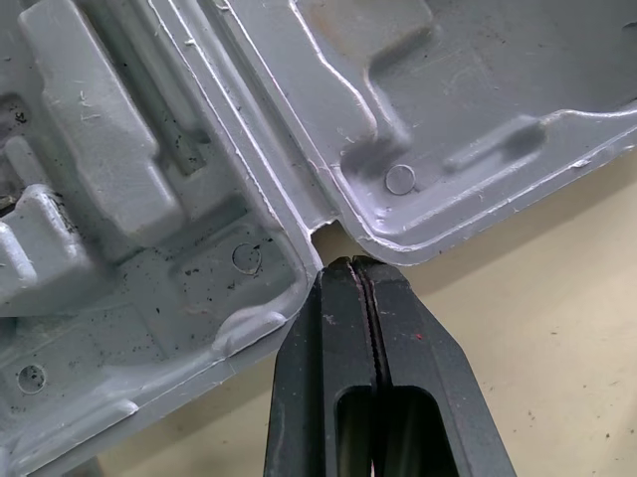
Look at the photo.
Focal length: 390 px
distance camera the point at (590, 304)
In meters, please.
Depth: 0.105 meters.

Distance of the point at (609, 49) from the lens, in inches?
3.9 inches or so.

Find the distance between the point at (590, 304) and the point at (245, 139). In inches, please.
About 4.0 inches.

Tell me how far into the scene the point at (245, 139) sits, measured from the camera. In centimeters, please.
9.1 centimeters.

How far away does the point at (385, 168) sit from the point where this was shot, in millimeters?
103 millimeters or so.

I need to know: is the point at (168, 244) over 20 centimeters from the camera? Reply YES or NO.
NO.

